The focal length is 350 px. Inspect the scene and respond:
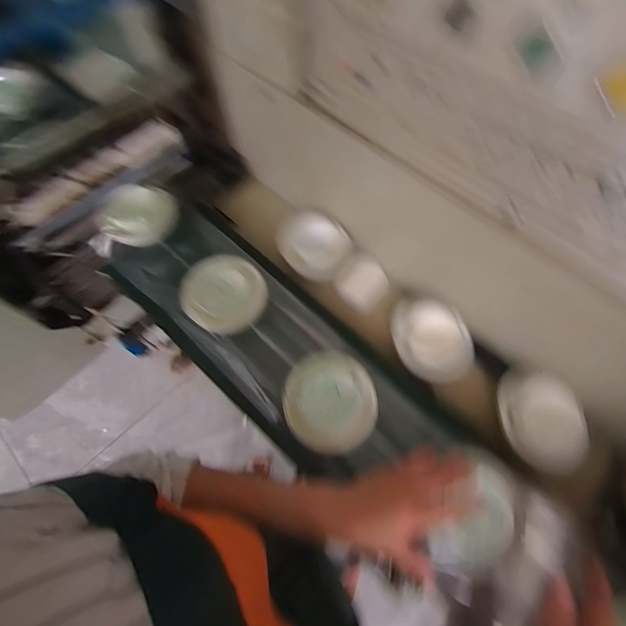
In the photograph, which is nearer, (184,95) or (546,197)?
(546,197)

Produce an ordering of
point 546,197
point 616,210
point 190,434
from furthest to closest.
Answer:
point 190,434
point 546,197
point 616,210

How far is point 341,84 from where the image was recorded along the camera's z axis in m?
0.460

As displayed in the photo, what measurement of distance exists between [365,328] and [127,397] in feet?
3.641

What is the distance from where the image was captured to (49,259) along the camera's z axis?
591 millimetres

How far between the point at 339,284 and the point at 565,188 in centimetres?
33.0

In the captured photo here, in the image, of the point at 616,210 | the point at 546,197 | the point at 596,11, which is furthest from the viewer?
the point at 546,197

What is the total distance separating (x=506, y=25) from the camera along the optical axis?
30.2cm

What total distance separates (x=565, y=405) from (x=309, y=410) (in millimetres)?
340

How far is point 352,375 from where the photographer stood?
435 millimetres

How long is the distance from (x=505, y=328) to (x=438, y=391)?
14.6 cm

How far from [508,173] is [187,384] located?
4.122ft

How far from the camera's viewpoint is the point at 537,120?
0.329 metres

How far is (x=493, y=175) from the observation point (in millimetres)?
389

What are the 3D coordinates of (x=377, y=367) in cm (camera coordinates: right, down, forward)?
(11.1, 9.4, 61.6)

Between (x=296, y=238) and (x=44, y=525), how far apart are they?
18.50 inches

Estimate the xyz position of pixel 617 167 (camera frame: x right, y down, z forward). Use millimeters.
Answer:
(264, -126, 307)

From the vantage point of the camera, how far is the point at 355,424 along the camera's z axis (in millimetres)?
424

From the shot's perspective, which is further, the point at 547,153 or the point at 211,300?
the point at 211,300

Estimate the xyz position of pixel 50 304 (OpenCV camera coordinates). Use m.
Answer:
(-0.436, -0.014, 0.590)

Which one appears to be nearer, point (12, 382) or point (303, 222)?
point (303, 222)

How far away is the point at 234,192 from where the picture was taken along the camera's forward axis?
0.705m

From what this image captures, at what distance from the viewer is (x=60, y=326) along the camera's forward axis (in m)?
0.642
